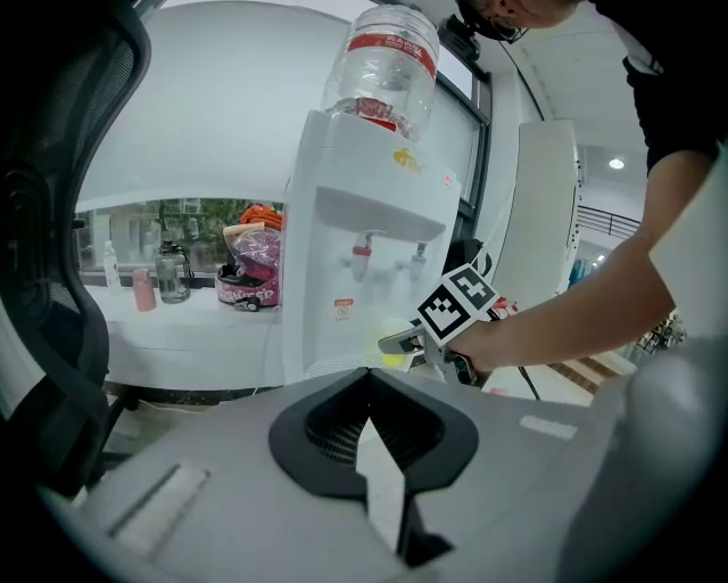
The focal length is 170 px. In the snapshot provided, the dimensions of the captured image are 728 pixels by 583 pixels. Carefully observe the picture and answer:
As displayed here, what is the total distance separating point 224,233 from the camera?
46.8 centimetres

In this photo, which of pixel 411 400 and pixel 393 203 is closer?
pixel 411 400

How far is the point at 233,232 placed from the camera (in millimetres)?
482

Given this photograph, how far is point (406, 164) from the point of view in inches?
8.22

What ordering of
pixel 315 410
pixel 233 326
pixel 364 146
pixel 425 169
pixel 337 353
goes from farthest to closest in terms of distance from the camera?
pixel 233 326, pixel 337 353, pixel 425 169, pixel 364 146, pixel 315 410

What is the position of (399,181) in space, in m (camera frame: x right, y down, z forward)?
(0.048, -0.152, 0.216)

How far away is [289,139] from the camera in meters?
0.571

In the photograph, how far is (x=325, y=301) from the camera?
0.262 metres

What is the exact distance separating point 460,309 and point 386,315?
174 mm

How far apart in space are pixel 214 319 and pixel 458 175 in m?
1.604

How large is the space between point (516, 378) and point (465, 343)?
0.665 m

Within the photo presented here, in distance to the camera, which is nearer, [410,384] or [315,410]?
[315,410]

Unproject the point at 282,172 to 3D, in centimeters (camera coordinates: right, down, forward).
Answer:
(-36.5, -51.6, 62.8)

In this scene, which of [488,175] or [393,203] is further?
[488,175]

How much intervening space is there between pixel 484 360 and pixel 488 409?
0.160 m

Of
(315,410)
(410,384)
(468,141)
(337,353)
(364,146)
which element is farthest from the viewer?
(468,141)

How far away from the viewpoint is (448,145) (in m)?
0.886

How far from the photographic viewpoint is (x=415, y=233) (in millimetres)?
276

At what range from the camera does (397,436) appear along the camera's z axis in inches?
2.94

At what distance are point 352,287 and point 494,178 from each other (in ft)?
4.852

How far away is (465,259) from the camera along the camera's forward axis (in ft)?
2.710

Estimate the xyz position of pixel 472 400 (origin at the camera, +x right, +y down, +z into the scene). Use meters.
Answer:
(0.051, 0.053, 0.065)

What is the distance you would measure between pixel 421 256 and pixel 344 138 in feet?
0.658
